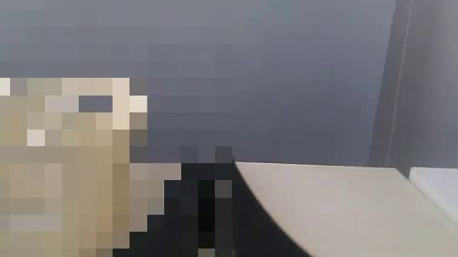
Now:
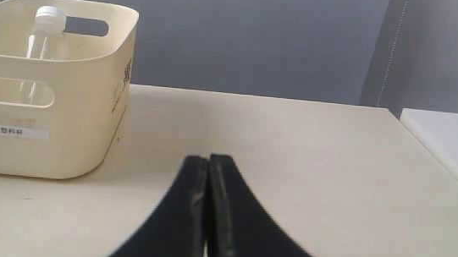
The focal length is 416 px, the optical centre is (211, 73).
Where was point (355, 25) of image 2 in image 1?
[355, 85]
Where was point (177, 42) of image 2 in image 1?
[181, 112]
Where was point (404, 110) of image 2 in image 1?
[412, 169]
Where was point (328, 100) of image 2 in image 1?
[337, 161]
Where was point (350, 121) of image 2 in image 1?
[360, 183]
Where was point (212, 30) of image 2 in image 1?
[215, 99]
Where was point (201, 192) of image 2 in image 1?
on the gripper
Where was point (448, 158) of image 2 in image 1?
out of view
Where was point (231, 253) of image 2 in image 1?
on the gripper
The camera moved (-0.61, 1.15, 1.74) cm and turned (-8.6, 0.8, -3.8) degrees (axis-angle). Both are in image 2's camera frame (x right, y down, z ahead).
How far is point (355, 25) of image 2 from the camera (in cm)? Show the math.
In image 1: (355, 85)
Lens distortion: small
Corrected for the turn = (355, 85) rotated by (8.6, -0.8, 3.8) degrees = (350, 32)
Shift in y = 32 − 25 = 7 px, too small to triangulate
Estimated depth ≈ 96.2 cm
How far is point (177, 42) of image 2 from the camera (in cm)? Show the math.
In image 1: (181, 112)
Lens distortion: small
Corrected for the turn = (181, 112) rotated by (8.6, -0.8, 3.8) degrees = (175, 47)
Shift in y = 47 − 42 = 5 px, too small to triangulate
Estimated depth ≈ 96.3 cm
